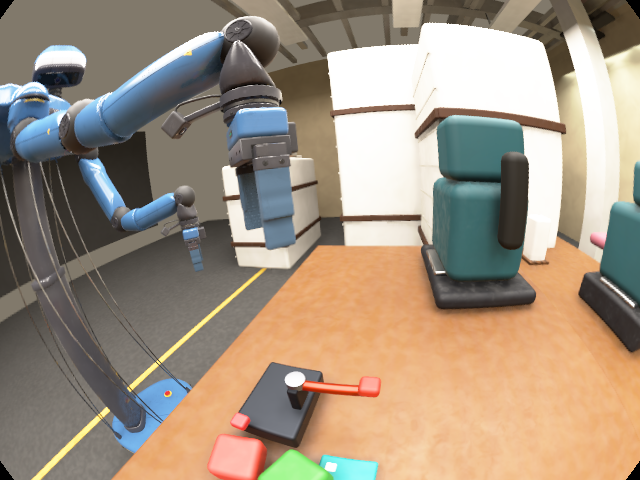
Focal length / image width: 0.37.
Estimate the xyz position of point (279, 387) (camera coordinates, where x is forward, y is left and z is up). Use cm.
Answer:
(41.4, 8.4, -30.5)

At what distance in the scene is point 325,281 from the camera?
97.3 centimetres

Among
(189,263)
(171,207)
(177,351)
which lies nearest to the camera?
(171,207)

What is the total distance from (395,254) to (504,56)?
4.833ft

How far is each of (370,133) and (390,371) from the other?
231.5cm

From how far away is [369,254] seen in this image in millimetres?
1214

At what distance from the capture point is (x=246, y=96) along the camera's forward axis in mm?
192

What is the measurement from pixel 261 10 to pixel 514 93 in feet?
8.65

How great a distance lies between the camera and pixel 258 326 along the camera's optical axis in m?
0.70

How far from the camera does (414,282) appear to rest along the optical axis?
874 mm

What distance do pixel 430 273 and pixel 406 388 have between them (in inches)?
20.05

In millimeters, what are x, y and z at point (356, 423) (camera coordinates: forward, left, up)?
(358, -72, -360)

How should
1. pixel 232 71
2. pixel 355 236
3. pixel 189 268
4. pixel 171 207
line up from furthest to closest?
pixel 189 268, pixel 355 236, pixel 171 207, pixel 232 71

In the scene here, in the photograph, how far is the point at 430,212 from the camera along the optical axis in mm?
1721

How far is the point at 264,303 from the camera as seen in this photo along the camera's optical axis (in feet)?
7.49

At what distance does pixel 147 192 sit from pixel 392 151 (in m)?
9.85

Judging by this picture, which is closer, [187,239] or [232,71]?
[232,71]

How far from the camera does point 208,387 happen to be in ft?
1.49

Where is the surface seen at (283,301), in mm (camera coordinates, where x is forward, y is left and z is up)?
(846, 136, -229)

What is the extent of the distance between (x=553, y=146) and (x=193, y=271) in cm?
432.6

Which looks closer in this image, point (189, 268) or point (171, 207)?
point (171, 207)

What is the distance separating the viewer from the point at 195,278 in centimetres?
298.9
